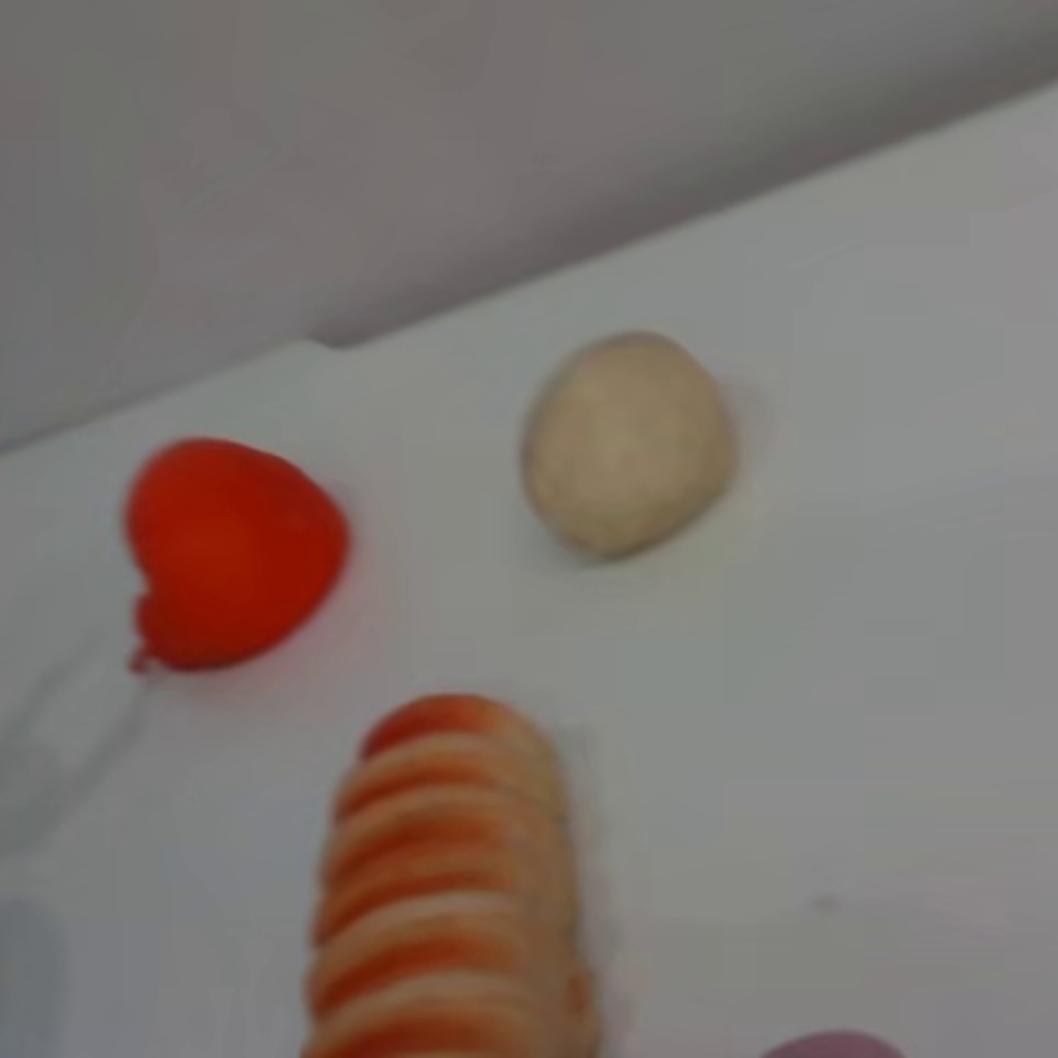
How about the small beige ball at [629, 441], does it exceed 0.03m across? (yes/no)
yes
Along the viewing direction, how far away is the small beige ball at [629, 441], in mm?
346mm
